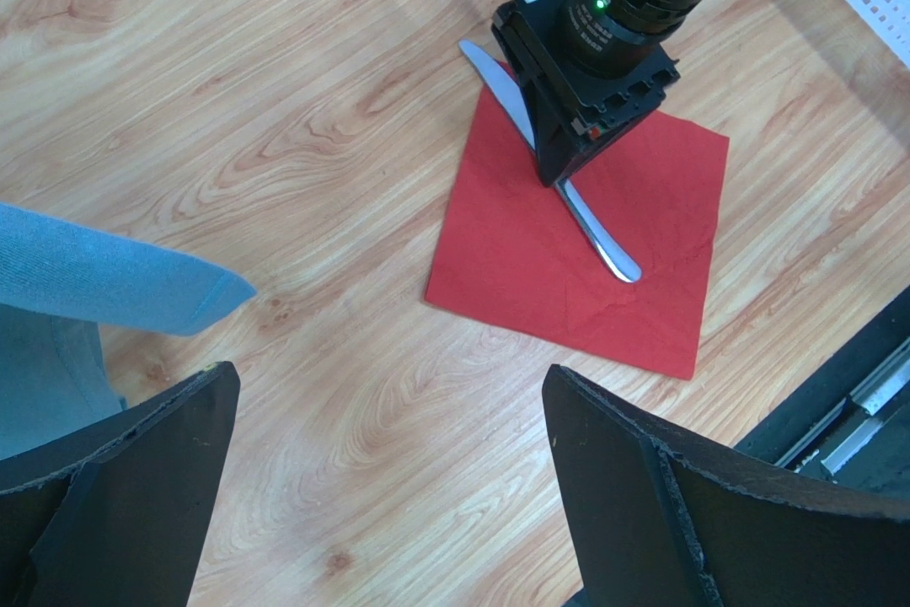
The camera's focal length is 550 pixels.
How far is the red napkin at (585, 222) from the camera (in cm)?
41.8
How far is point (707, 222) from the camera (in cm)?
41.4
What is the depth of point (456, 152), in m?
0.410
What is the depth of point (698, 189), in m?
0.418
